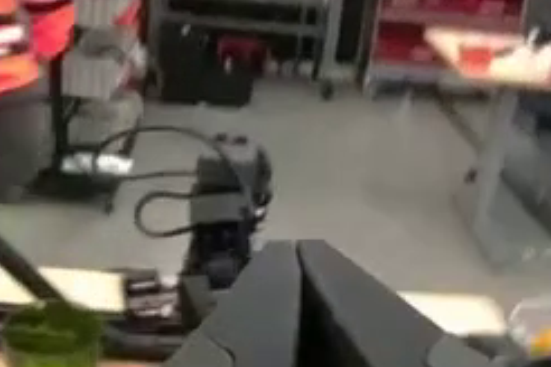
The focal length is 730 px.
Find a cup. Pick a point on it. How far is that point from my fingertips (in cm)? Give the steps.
Where the fingertips would meet: at (288, 267), depth ≈ 10.9 cm
Cup: at (50, 330), depth ≈ 67.8 cm
Ahead = object depth - fingertip depth = 67.8 - 10.9 = 56.9 cm
Right of the fingertips ≈ -16.7 cm
Down from the fingertips ≈ 15.5 cm
Total distance = √(ahead² + right² + down²) = √(56.9² + (-16.7)² + 15.5²) = 61.3 cm
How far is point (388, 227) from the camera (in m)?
2.915
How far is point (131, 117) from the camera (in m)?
3.202
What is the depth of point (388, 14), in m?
3.931
